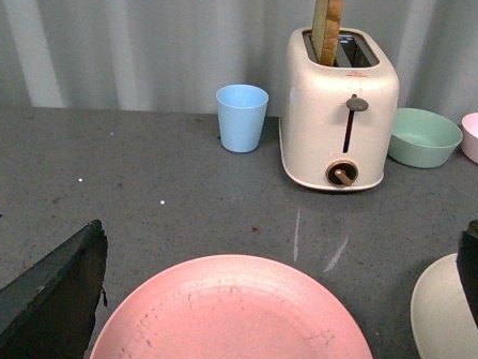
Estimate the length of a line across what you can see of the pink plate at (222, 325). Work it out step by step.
Real size: about 21.8 cm
Edge pixels: (105, 326), (357, 326)
Size in pixels = 357 - 105 = 252 px
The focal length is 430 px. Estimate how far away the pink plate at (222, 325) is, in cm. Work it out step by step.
Depth = focal length * real size / size in pixels = 430 * 21.8 / 252 = 37.2 cm
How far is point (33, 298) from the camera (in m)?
0.071
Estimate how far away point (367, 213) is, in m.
0.535
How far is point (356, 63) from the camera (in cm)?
57.5
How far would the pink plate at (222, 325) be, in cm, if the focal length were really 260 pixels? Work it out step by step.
Depth = focal length * real size / size in pixels = 260 * 21.8 / 252 = 22.5 cm
